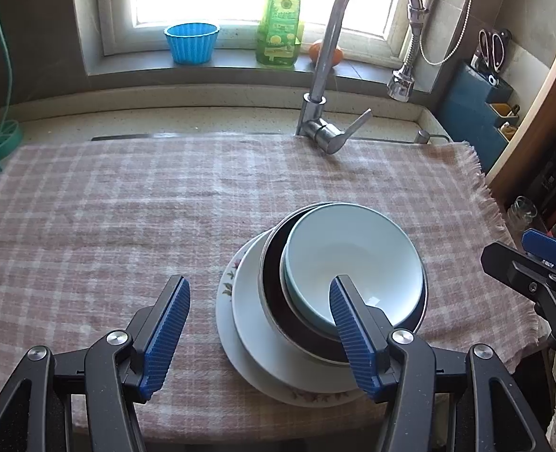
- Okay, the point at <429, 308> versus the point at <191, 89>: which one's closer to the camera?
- the point at <429, 308>
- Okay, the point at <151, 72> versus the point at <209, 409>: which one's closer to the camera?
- the point at <209, 409>
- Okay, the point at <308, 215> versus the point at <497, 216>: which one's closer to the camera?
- the point at <308, 215>
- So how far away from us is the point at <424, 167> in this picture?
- approximately 19.6 inches
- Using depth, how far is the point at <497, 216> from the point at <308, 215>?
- approximately 17.2 inches
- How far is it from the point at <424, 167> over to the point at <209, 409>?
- approximately 20.4 inches
